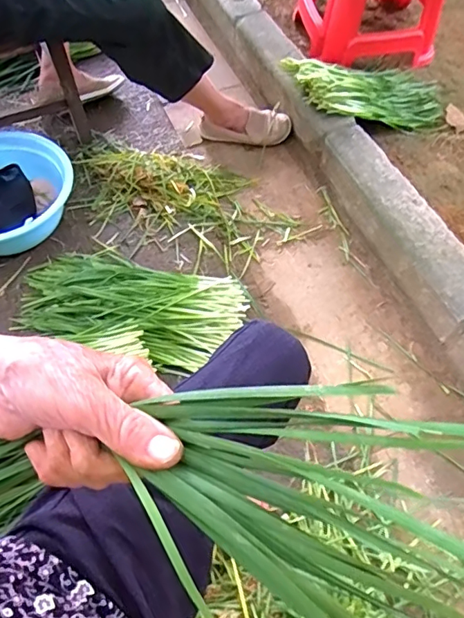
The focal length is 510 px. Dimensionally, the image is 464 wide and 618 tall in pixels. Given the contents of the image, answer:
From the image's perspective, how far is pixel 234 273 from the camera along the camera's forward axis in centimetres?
105.0

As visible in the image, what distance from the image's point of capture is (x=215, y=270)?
1.072 meters

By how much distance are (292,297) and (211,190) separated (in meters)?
0.321

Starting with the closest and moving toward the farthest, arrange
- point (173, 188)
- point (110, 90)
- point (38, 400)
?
point (38, 400) < point (173, 188) < point (110, 90)

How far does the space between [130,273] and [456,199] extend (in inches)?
28.41

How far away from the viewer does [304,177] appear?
4.071 feet

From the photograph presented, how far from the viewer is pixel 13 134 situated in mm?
1109

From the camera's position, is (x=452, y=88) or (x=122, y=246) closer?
(x=122, y=246)

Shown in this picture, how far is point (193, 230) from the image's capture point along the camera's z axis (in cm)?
110.9

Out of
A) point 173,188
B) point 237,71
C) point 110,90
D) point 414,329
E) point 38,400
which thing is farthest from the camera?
point 237,71

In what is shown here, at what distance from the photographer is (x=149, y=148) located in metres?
1.238

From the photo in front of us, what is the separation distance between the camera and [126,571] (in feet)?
1.298

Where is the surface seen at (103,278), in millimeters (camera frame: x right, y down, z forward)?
(-247, -58, 959)

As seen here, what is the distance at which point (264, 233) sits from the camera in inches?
44.46

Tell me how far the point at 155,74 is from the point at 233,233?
37.1 cm

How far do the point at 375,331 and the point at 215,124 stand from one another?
61.5 cm

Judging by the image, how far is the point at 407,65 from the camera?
137.1 centimetres

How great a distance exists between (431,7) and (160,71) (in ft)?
2.371

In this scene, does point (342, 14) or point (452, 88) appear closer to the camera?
point (342, 14)

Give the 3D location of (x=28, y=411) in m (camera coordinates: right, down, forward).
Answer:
(-0.095, 0.048, 0.233)

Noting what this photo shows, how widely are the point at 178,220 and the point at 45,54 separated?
0.507 metres

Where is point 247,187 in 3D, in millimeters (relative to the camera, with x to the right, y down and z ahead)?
(35, -286, 1195)

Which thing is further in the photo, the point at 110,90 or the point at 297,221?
the point at 110,90
